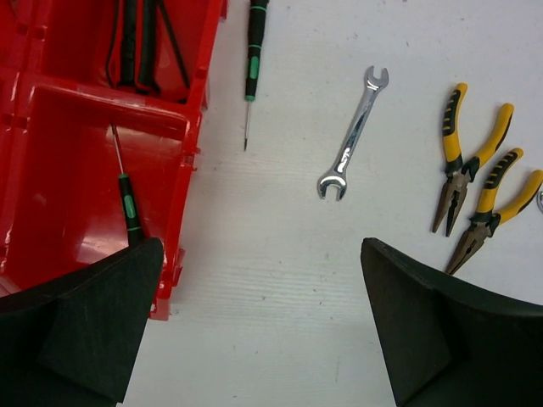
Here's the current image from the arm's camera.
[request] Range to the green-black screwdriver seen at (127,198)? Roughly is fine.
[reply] 293 millimeters
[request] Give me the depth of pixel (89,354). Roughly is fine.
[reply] 92 millimeters
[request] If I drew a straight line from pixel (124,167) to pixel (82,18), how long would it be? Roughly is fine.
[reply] 123 millimeters
